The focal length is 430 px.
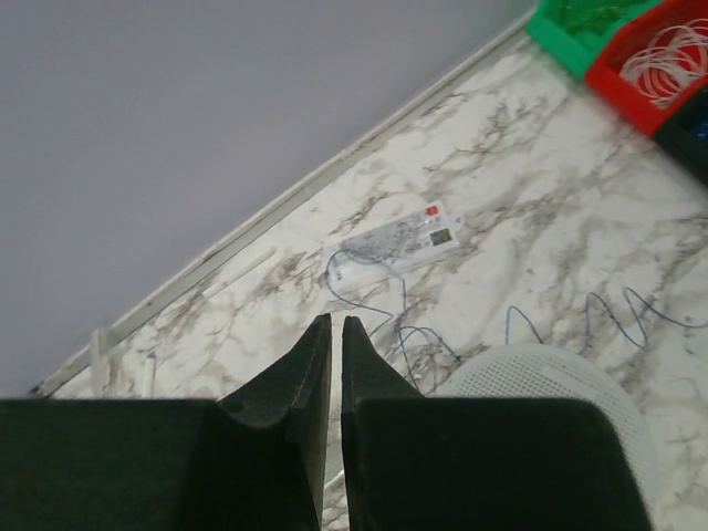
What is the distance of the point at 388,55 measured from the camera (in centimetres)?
58.8

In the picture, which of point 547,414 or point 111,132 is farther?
point 111,132

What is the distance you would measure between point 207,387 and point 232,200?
10.43 inches

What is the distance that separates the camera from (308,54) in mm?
518

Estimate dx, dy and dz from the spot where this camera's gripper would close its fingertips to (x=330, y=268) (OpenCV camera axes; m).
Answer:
(-0.031, -0.022, 0.450)

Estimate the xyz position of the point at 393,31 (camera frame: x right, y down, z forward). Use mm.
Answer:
(46, -312, 562)

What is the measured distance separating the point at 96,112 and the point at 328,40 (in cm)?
27.0

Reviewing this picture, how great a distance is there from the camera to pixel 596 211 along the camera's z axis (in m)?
0.529

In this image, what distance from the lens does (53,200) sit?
1.560 feet

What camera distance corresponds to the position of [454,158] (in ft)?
2.000

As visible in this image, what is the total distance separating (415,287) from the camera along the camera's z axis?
558 mm

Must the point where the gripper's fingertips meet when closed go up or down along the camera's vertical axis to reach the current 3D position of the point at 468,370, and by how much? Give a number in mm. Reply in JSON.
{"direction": "down", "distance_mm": 82}

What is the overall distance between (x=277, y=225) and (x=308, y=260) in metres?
0.083

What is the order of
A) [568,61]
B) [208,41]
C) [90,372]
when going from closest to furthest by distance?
[208,41], [568,61], [90,372]

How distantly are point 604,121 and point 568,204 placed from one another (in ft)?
0.436

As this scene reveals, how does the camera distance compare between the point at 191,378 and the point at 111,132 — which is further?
the point at 191,378

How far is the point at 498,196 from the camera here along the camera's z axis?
1.873ft

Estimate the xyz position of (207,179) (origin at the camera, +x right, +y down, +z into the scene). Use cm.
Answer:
(-20.0, -12.1, 57.6)

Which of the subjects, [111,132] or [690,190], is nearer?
[111,132]

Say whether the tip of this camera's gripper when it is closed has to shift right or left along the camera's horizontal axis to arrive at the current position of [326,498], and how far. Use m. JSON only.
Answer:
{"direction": "left", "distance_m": 0.029}

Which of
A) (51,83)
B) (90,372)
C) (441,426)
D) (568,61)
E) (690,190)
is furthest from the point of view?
(90,372)

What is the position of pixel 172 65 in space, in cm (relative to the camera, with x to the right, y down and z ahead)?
(-19.0, -20.9, 43.9)

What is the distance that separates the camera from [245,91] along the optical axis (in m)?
0.508

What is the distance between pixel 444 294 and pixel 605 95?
329 mm

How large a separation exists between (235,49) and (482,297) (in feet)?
1.308

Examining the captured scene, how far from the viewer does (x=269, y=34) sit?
472mm

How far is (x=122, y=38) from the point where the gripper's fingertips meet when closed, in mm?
400
